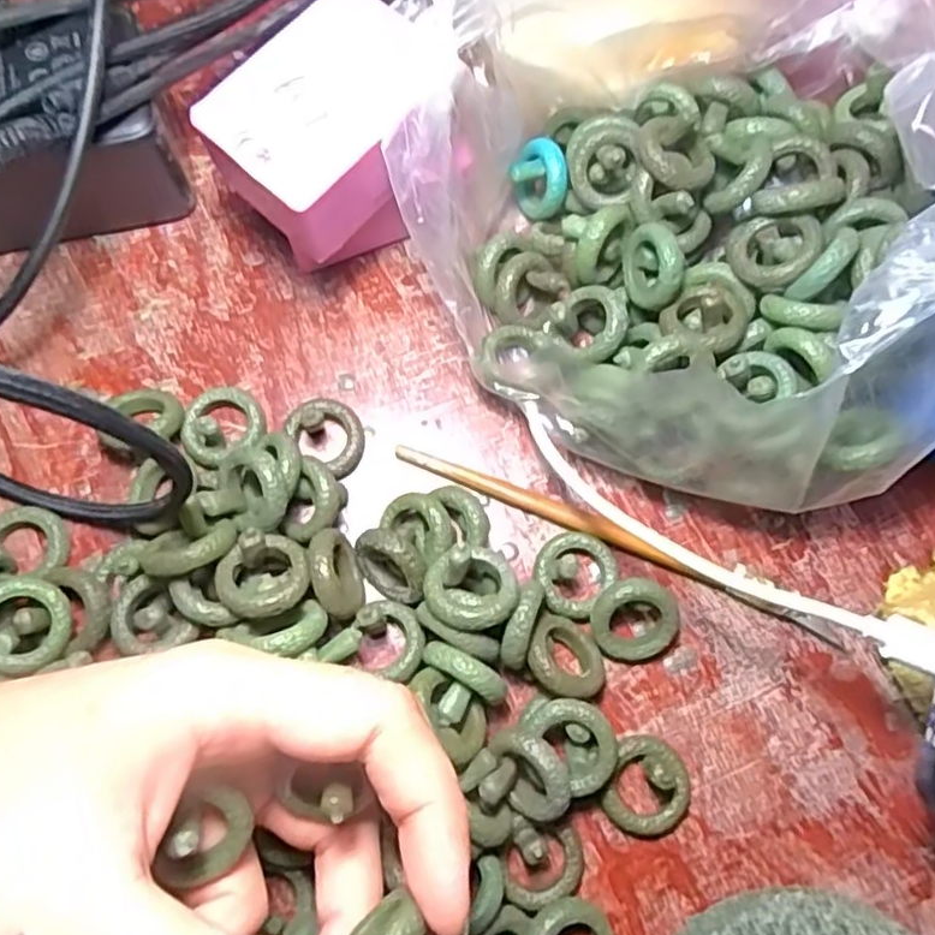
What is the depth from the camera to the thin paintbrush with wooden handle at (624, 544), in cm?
26.1
